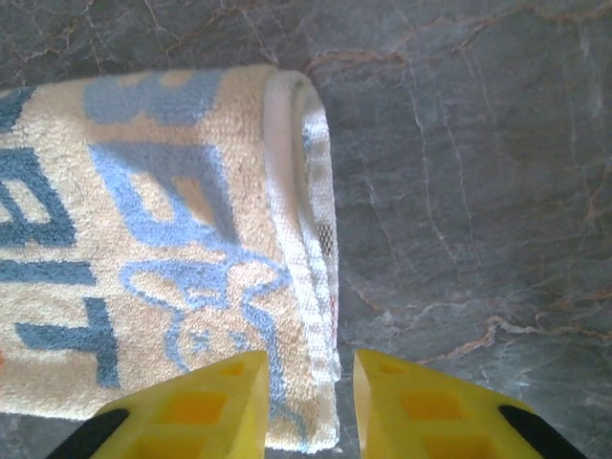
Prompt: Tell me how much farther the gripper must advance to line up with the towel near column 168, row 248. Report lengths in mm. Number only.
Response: 30

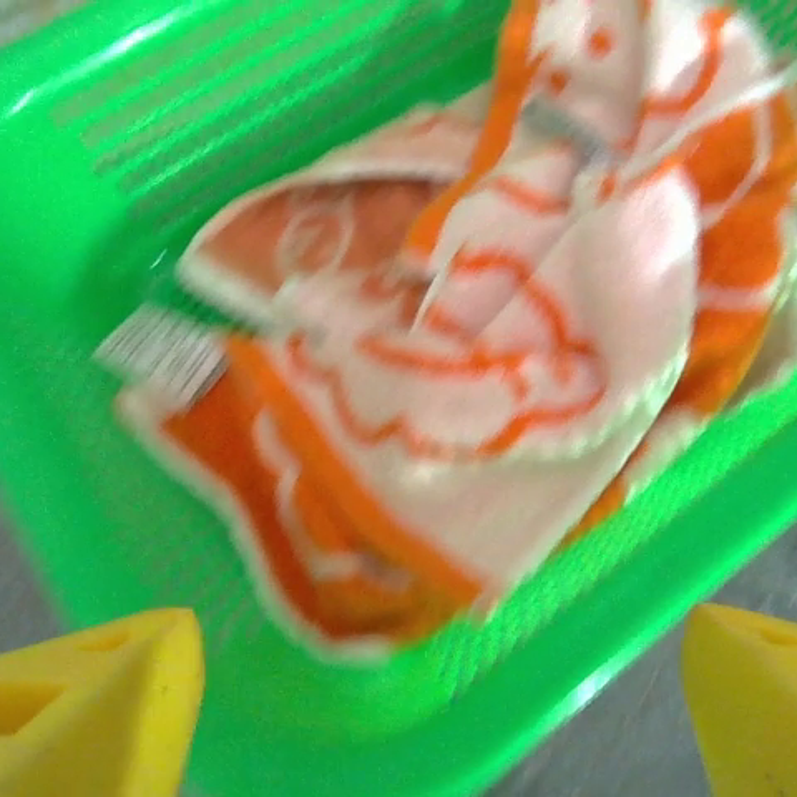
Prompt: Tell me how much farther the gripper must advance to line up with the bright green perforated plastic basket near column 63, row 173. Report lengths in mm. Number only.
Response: 181

